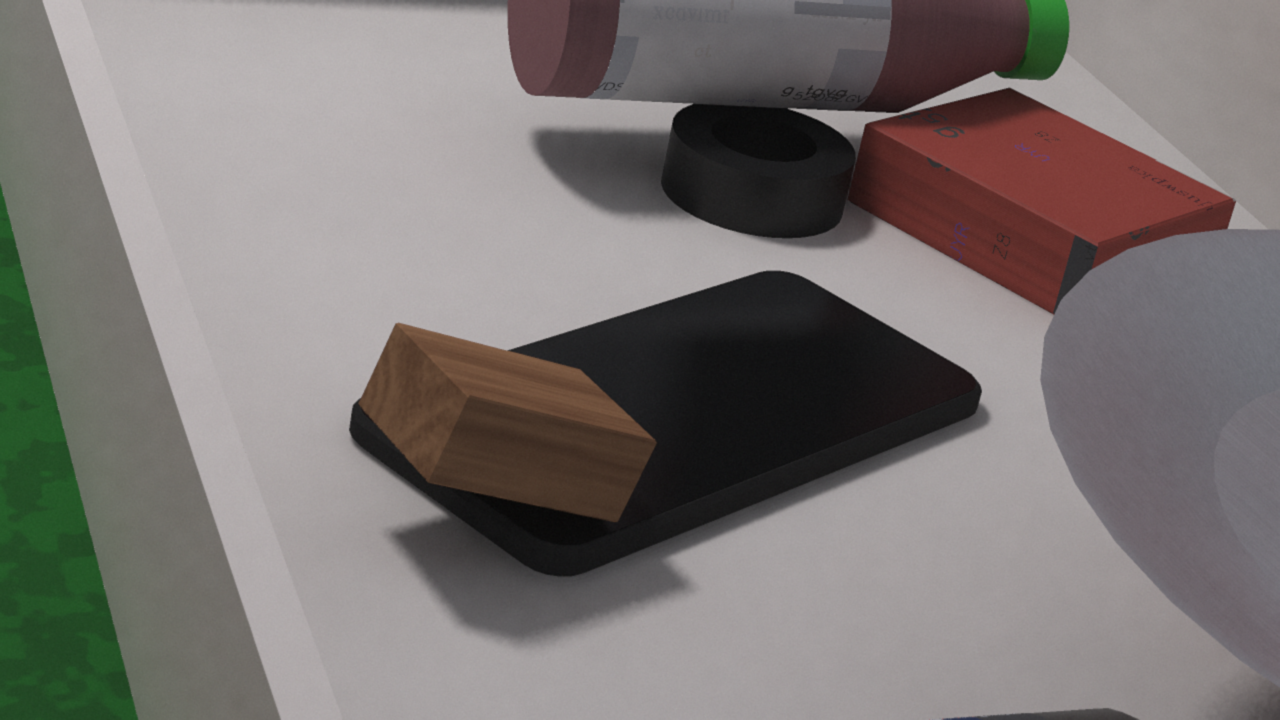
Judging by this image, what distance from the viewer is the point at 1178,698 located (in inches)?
21.94

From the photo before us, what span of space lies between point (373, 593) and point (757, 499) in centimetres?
10.3

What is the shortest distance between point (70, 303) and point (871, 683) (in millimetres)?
198

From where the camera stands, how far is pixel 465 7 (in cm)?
85.3

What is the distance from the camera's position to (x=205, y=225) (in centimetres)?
67.7

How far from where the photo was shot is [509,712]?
510 mm

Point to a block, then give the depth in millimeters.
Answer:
(505, 424), 533 millimeters

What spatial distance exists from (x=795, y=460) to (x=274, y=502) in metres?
0.126

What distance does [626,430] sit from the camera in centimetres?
55.4

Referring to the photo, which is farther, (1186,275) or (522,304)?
(522,304)

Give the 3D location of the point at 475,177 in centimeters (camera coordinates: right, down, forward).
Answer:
(-4.8, -5.3, 73.4)

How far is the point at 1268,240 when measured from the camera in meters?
0.576

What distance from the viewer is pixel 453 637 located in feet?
1.738

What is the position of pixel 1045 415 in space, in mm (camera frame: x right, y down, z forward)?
(107, 15, 665)

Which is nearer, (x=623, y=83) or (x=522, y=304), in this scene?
(x=522, y=304)

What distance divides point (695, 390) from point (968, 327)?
0.363 ft

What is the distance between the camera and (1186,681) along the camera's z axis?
56.4 centimetres

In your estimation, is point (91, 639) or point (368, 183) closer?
point (91, 639)
